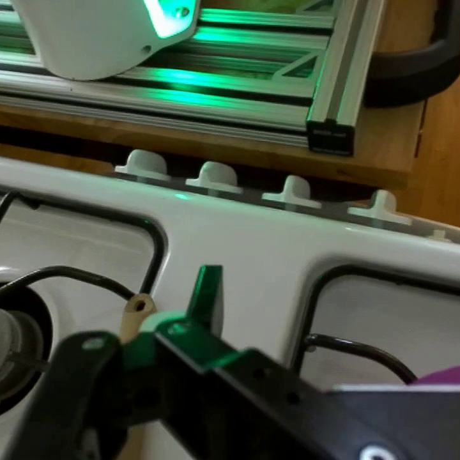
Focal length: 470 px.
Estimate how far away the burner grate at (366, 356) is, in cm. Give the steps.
True size ≈ 5.9 cm
Endpoints: (305, 337), (413, 372)
Size in the image = √((413 - 305)² + (372 - 337)²) = 114 px
Depth = focal length · true size / size in the image = 470 · 5.9 / 114 = 24.3 cm
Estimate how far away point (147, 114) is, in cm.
42.1
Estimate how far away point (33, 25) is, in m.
0.394
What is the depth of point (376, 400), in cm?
9.2
